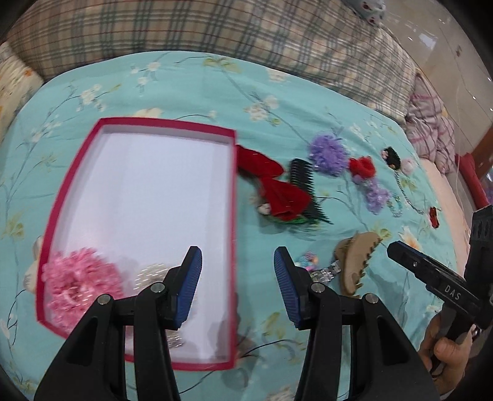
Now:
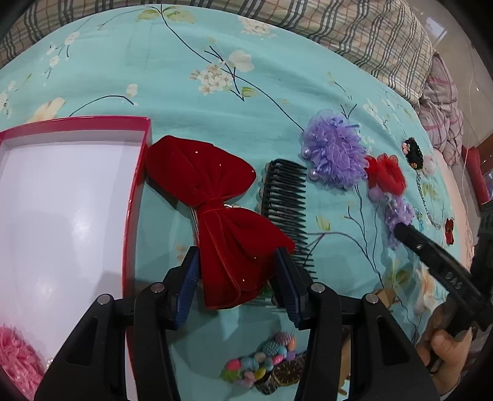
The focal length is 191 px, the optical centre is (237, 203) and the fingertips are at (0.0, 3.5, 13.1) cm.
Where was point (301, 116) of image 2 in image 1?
[308, 136]
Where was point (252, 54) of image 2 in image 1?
[277, 98]
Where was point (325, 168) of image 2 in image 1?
[322, 163]
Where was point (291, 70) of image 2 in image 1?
[301, 107]
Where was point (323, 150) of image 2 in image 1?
[320, 153]
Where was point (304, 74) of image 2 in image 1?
[308, 110]
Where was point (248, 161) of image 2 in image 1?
[280, 159]
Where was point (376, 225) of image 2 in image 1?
[359, 197]
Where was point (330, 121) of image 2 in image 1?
[324, 137]
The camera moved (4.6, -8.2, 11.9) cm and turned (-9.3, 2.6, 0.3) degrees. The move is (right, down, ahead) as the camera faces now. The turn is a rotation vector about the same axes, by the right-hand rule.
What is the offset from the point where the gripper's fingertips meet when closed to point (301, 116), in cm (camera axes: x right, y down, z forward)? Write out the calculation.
In image 1: (308, 136)
Lens distortion: too large to triangulate
Depth ≈ 19.1 cm
Right of the camera ≈ 7.2 cm
Down from the camera ≈ -9.8 cm
Offset = (right, down, depth) - fingertips = (7.2, -9.8, 19.1) - (0.0, 3.5, 13.1) = (7.2, -13.3, 6.0) cm
Would the fingertips close on that exact spot? no
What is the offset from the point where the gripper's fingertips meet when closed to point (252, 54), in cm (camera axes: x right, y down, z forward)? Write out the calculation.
In image 1: (277, 98)
Lens distortion: too large to triangulate
Depth ≈ 17.8 cm
Right of the camera ≈ 1.8 cm
Down from the camera ≈ -17.8 cm
Offset = (right, down, depth) - fingertips = (1.8, -17.8, 17.8) - (0.0, 3.5, 13.1) = (1.8, -21.3, 4.7) cm
Would the fingertips close on that exact spot? no
